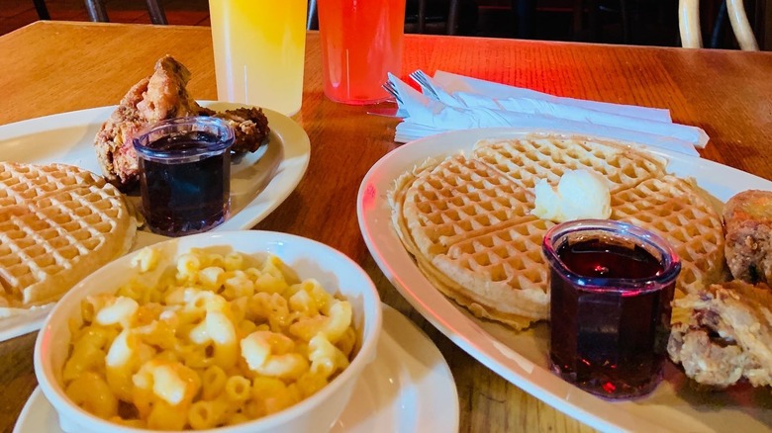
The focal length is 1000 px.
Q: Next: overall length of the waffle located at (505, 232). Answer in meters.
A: 0.167 m or so.
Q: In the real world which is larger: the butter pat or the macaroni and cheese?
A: The macaroni and cheese is the larger one.
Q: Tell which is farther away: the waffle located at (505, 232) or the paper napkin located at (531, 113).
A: The farther one is the paper napkin.
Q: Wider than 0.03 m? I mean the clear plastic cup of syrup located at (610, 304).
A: Yes.
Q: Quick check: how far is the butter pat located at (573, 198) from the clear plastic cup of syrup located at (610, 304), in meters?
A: 0.108 m
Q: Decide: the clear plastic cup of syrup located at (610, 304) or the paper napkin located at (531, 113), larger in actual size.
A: my pick is the paper napkin
